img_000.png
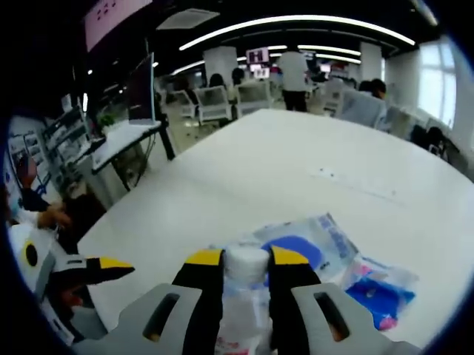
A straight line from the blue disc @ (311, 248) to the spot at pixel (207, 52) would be 561cm long.
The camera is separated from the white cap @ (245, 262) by 9cm.
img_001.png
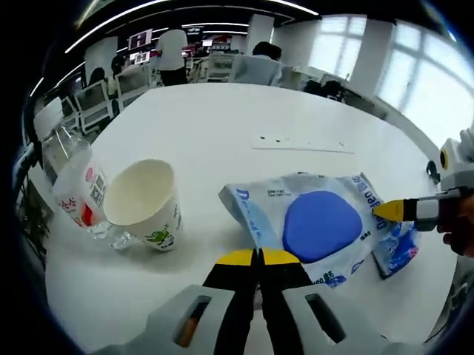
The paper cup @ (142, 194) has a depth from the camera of 13cm.
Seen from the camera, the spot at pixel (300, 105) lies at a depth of 56cm.
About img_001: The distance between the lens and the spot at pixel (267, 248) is 10cm.
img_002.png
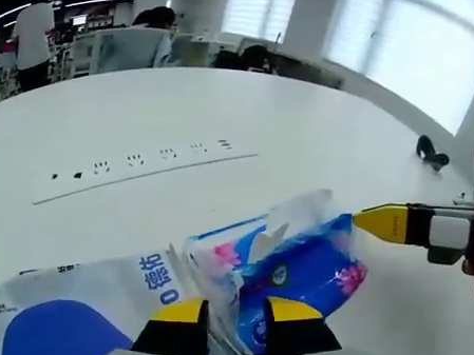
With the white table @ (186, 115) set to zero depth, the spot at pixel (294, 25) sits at 205cm.
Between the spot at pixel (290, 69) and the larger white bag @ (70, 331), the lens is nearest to the larger white bag @ (70, 331).
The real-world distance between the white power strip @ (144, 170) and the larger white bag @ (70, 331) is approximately 18cm.
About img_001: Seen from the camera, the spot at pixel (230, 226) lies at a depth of 18cm.
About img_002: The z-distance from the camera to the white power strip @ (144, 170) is 24cm.
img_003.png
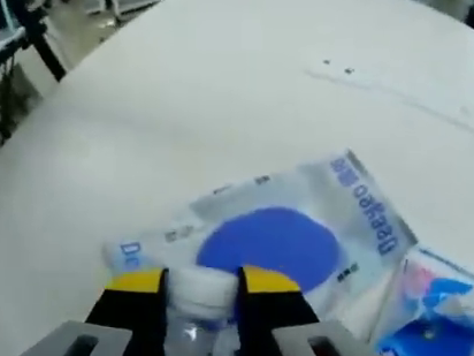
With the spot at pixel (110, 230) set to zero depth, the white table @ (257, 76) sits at 9cm.
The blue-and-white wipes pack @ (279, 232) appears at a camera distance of 17cm.
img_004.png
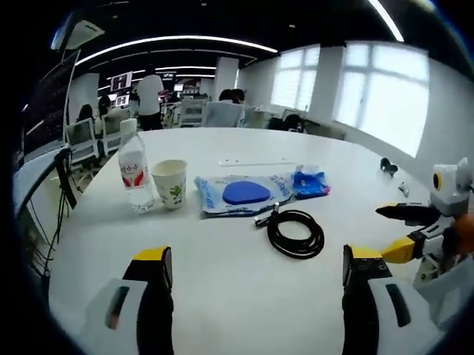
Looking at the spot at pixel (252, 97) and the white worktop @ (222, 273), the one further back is the spot at pixel (252, 97).
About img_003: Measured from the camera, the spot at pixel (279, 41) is 33cm away.
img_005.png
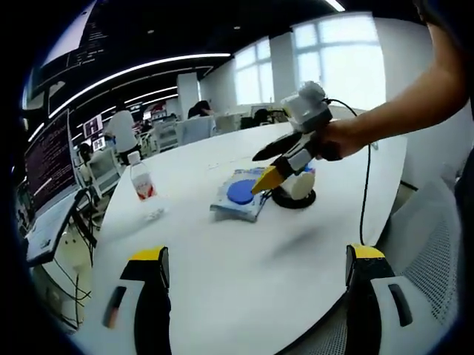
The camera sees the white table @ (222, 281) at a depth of 21cm.
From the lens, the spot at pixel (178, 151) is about 90cm away.
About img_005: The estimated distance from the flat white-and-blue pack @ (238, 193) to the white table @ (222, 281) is 23cm.
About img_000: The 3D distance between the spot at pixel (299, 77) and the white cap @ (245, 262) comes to 272cm.
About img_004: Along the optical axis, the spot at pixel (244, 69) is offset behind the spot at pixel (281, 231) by 520cm.
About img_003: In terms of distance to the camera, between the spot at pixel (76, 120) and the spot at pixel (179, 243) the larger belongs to the spot at pixel (76, 120).
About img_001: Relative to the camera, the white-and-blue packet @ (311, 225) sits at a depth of 14cm.
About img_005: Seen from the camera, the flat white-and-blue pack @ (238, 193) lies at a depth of 40cm.
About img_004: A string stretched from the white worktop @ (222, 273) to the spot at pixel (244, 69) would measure 728cm.
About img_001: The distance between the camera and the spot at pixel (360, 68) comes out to 177cm.
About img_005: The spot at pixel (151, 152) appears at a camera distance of 283cm.
